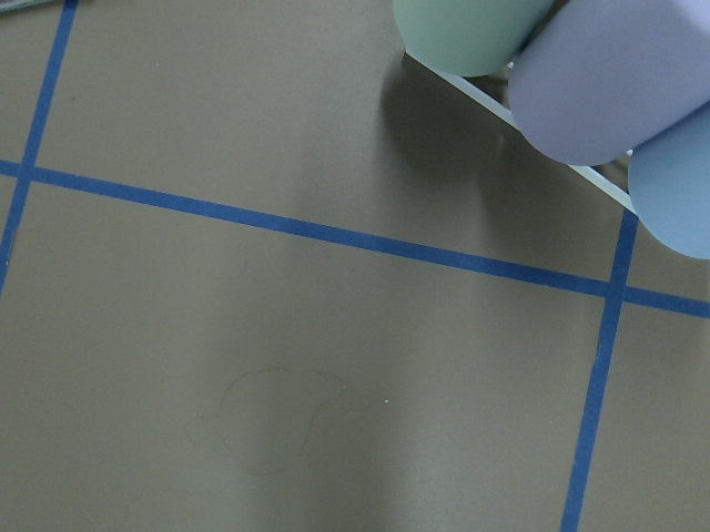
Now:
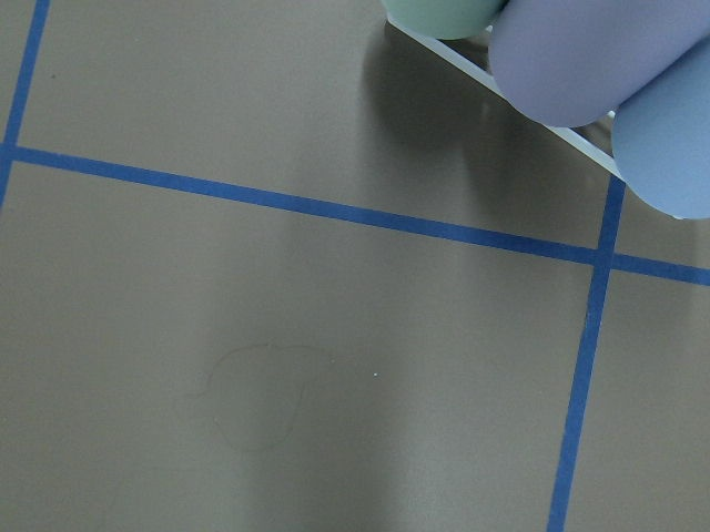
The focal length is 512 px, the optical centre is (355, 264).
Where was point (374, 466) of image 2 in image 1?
[384, 493]
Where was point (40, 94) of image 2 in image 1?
[59, 116]
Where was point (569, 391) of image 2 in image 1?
[580, 423]
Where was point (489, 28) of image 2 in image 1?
[510, 64]
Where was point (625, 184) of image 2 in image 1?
[638, 219]
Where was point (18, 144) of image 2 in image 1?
[36, 165]
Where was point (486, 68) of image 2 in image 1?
[503, 101]
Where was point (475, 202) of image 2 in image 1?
[489, 232]
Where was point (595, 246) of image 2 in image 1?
[607, 279]
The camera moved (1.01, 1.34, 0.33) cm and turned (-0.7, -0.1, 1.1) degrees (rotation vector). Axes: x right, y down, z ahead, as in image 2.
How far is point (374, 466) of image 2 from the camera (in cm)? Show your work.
Match in image 1: (384, 493)
Lens distortion: small
With the camera's turn undone = (384, 493) rotated by (0.7, 0.1, -1.1) degrees = (389, 485)
Parallax in y = 485 − 466 = 19 px
Pixels from centre = 485 − 264 = 221 px
Depth = (focal length × move down − pixels from centre × move ahead) / parallax = (512 × 1.34 − 221 × 0.33) / 19 = (686.08 − 72.93) / 19 = 613.15 / 19 = 32.3 cm
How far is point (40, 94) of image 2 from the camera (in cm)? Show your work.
Match in image 1: (59, 116)
Lens distortion: small
With the camera's turn undone = (59, 116) rotated by (0.7, 0.1, -1.1) degrees = (56, 115)
Parallax in y = 115 − 94 = 21 px
Pixels from centre = 115 − 264 = -149 px
Depth = (focal length × move down − pixels from centre × move ahead) / parallax = (512 × 1.34 − (-149) × 0.33) / 21 = (686.08 − (-49.17)) / 21 = 735.25 / 21 = 35.0 cm
